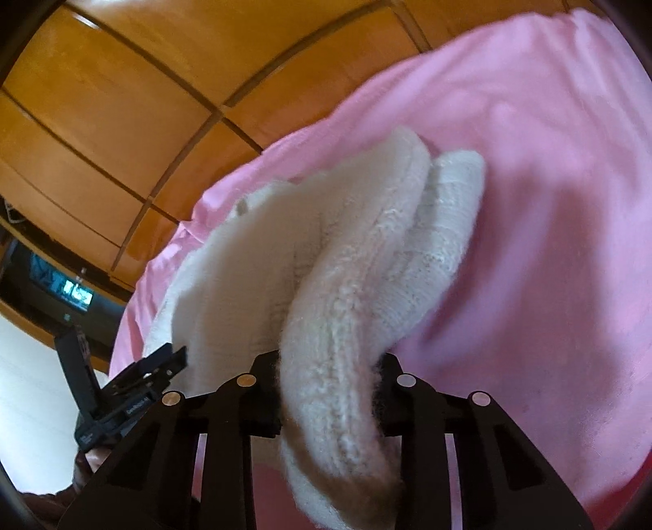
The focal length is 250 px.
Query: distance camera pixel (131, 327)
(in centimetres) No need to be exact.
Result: About 57 centimetres
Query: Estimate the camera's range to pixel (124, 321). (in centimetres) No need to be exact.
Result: About 65 centimetres
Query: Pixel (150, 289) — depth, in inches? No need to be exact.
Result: About 23 inches
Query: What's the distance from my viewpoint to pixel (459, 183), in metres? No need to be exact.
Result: About 0.14 metres
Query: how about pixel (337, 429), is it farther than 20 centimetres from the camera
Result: No
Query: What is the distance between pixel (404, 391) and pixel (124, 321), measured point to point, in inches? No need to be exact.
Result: About 37 inches
